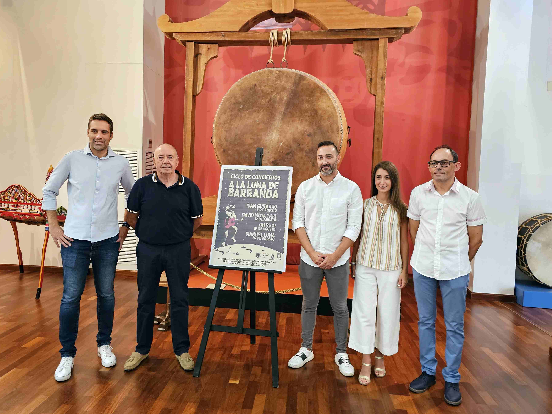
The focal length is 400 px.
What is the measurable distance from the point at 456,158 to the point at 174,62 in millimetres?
3917

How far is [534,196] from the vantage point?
442cm

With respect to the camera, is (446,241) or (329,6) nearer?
(446,241)

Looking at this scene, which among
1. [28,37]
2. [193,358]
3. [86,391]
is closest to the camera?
[86,391]

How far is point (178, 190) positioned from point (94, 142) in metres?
0.55

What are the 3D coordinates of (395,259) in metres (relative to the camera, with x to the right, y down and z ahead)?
(0.68, 0.30, 2.30)

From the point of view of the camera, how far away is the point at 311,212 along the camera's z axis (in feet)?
8.18

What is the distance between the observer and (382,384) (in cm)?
237

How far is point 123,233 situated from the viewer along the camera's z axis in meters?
2.50

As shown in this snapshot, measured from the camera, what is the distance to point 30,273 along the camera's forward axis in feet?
15.2

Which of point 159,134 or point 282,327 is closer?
point 282,327

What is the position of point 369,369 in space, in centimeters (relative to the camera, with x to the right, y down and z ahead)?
(56, 97, 240)

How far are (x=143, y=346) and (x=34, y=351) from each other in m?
0.78

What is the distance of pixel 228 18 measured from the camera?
3.20m

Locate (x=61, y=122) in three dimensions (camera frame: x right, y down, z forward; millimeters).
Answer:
(-2500, -981, 4633)

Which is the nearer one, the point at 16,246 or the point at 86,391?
the point at 86,391

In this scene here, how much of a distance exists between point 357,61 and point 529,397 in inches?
145

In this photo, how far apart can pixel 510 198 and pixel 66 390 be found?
415 cm

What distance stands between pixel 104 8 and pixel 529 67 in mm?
4748

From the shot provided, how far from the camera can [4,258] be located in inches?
188

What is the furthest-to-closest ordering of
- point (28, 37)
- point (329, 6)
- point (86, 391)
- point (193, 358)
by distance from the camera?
point (28, 37) > point (329, 6) > point (193, 358) > point (86, 391)

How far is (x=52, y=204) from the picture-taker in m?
2.32

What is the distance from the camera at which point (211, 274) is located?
3.96 meters
